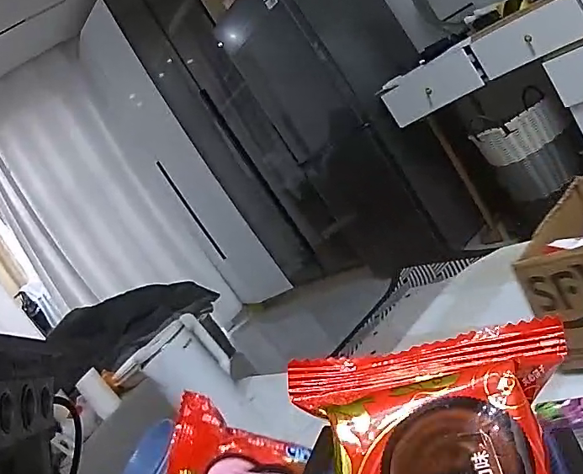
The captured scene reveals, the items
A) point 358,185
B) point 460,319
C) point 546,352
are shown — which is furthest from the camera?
point 358,185

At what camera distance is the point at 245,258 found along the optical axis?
3933mm

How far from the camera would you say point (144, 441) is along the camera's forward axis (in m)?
0.91

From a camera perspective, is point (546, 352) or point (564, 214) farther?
point (564, 214)

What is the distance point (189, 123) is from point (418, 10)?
1.69m

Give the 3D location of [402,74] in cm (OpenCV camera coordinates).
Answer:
(45.0, -72.2, 217.4)

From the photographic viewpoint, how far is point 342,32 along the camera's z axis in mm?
2372

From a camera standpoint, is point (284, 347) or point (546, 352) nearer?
point (546, 352)

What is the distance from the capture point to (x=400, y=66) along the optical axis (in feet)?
8.12

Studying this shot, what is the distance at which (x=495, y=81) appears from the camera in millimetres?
2009

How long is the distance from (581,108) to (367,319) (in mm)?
1430

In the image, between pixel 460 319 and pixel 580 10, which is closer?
pixel 460 319

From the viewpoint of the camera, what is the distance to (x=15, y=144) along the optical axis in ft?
11.92

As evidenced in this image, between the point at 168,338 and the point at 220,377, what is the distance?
0.16m

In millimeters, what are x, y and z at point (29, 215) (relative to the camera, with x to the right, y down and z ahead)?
(-2048, -230, 3623)

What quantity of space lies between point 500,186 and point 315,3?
1245 millimetres

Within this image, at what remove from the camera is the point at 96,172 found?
3917 mm

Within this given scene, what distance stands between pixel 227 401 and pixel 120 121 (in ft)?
11.06

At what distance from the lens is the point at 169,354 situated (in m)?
1.13

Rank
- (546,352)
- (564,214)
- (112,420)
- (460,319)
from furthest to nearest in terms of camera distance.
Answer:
(112,420) → (460,319) → (564,214) → (546,352)

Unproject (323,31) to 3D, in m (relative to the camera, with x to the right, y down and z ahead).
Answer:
(0.099, -0.970, 2.329)

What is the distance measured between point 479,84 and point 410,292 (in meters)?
1.08

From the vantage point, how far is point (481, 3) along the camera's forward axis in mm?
2127
